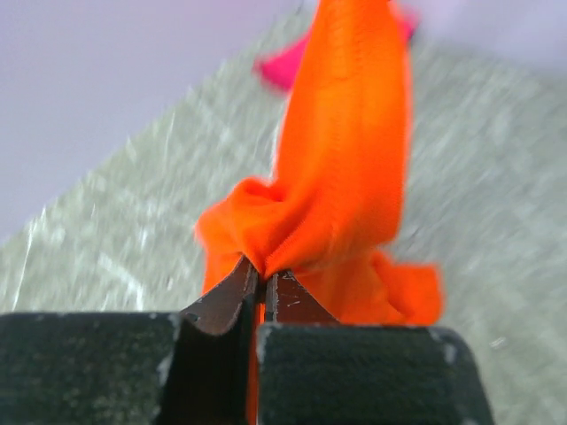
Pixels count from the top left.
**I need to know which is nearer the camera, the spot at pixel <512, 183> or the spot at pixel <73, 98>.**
The spot at pixel <512, 183>

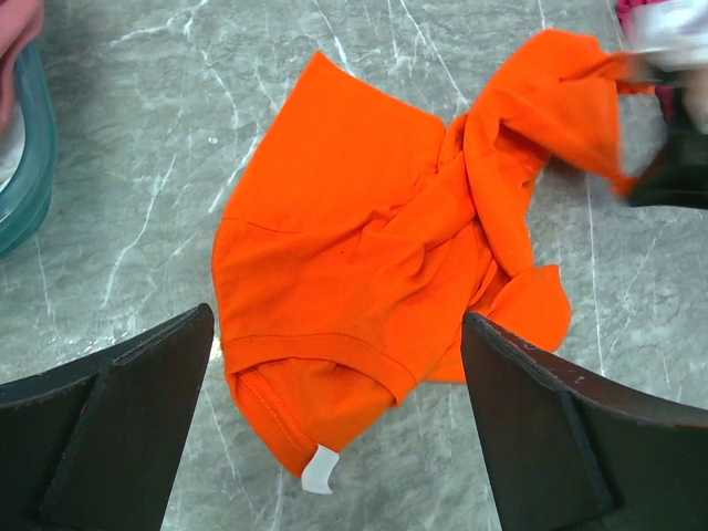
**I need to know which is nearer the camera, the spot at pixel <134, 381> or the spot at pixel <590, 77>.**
The spot at pixel <134, 381>

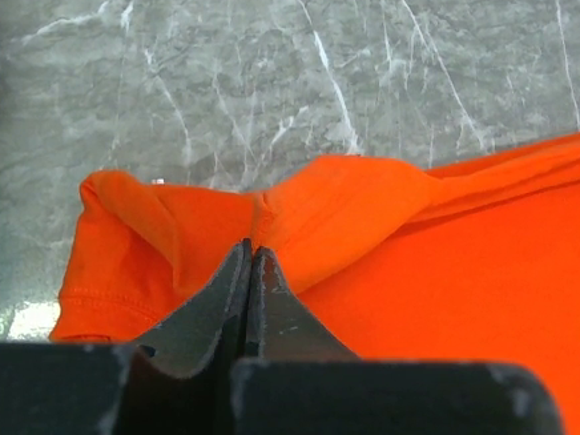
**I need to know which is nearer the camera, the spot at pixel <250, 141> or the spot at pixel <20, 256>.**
The spot at pixel <20, 256>

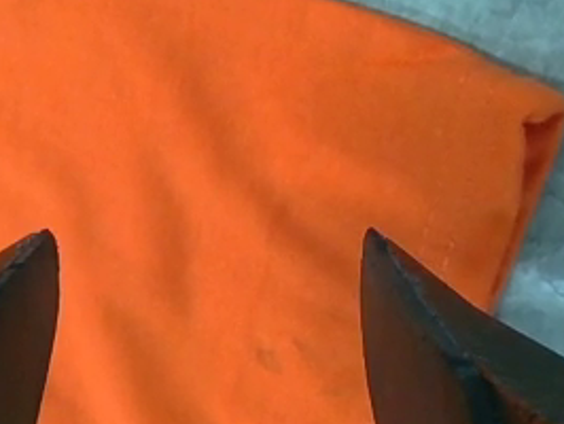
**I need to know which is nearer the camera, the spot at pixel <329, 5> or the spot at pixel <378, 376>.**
The spot at pixel <378, 376>

